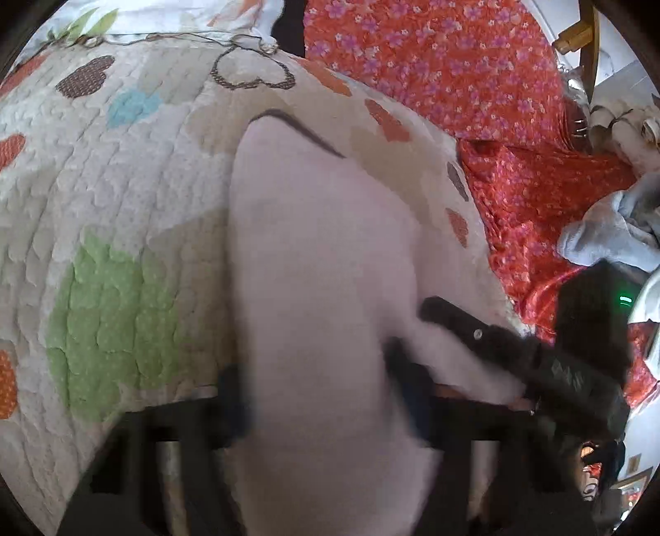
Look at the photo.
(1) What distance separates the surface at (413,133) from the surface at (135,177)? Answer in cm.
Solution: 38.8cm.
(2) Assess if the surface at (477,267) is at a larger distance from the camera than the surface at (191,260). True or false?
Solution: True.
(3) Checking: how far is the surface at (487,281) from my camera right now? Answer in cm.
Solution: 33.8cm.
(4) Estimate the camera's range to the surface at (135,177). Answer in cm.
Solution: 11.8cm.
